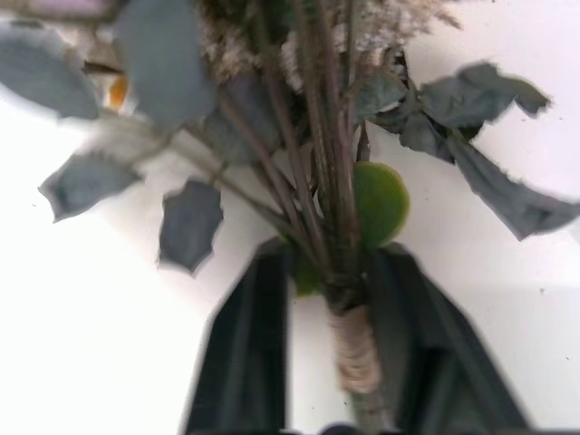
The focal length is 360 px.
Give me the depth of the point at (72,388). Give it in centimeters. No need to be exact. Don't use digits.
Thirteen centimetres
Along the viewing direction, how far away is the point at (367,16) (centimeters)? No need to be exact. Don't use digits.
Eight centimetres
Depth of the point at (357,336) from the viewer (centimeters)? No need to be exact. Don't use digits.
Nine centimetres
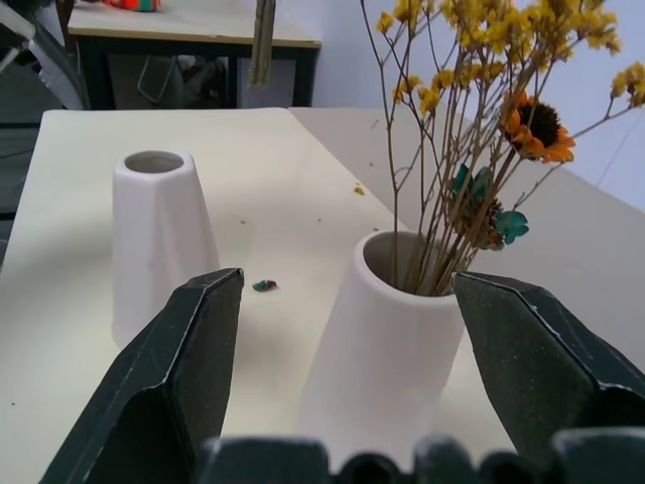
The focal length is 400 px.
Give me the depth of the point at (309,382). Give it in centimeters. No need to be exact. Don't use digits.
Twenty-four centimetres
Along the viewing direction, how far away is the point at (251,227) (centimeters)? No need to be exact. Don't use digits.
Forty-five centimetres
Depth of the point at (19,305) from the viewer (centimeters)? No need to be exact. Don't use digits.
Thirty-two centimetres
